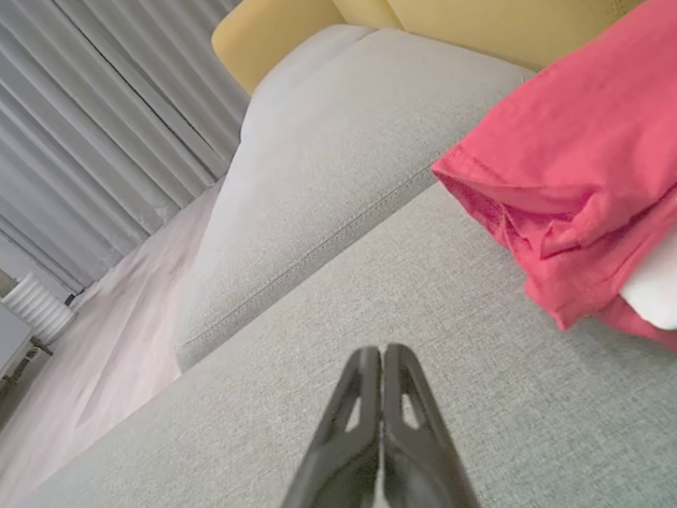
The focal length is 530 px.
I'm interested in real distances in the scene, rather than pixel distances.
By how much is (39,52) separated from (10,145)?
61.8cm

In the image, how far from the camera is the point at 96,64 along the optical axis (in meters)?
3.445

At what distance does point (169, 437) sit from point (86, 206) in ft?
12.328

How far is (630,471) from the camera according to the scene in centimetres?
14.2

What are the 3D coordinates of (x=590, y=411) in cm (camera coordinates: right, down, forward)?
(8.3, 5.2, 16.4)

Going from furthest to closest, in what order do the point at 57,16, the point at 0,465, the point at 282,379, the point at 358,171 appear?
the point at 57,16 → the point at 0,465 → the point at 358,171 → the point at 282,379

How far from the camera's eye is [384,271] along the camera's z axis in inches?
13.01

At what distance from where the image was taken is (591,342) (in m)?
0.185

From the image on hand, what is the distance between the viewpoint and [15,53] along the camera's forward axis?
338.7 centimetres

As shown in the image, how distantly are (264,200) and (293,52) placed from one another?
6.327ft

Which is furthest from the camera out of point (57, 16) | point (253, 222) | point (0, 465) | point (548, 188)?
point (57, 16)

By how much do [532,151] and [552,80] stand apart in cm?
3.5

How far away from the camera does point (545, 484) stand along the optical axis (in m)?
0.155

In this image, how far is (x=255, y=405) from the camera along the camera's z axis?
299mm

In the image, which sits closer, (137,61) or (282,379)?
(282,379)

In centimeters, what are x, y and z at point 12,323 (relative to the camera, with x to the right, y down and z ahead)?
(-168.3, 36.4, 281.9)

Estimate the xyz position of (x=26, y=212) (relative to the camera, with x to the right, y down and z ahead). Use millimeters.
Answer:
(-2072, -265, 3716)

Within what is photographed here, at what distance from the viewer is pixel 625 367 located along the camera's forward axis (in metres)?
0.169

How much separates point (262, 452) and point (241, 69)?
2.745 m

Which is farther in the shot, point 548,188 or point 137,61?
point 137,61

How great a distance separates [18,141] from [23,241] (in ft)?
2.210

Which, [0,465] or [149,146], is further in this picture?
[149,146]

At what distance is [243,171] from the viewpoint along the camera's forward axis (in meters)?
1.034
